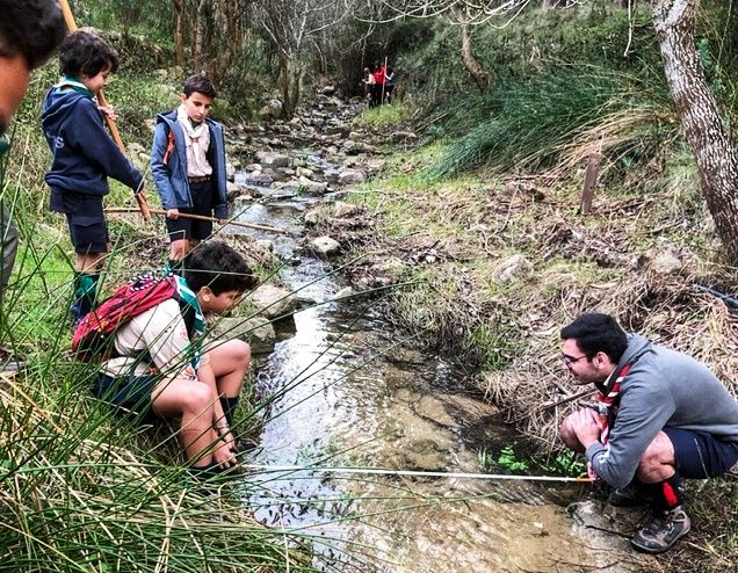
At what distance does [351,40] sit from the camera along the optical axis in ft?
60.4

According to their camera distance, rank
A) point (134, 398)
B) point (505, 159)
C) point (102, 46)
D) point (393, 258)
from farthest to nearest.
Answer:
point (505, 159) → point (393, 258) → point (102, 46) → point (134, 398)

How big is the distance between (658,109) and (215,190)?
13.8ft

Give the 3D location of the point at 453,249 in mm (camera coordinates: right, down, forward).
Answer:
(737, -320, 5301)

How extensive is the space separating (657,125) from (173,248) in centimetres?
444

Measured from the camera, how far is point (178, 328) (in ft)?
7.41

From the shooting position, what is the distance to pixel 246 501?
2.05 m

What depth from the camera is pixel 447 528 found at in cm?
263

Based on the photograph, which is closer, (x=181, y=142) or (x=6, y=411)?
(x=6, y=411)

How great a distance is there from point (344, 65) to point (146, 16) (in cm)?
847

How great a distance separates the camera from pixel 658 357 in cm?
250

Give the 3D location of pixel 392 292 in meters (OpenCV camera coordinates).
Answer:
(0.20, 0.05, 4.96)

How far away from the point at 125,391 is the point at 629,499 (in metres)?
2.24

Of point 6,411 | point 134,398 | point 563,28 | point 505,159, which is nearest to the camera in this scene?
point 6,411

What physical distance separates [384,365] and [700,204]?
2.76m

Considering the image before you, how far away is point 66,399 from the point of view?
164 centimetres

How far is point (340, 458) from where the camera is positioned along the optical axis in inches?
122

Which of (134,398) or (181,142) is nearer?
(134,398)

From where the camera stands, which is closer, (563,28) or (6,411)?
(6,411)

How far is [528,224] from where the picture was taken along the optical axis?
5.31m

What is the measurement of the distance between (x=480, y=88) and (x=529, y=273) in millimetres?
5725

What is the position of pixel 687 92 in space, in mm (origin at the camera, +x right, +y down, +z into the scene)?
(2161, -1318, 4102)

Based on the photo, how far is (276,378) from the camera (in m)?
3.77
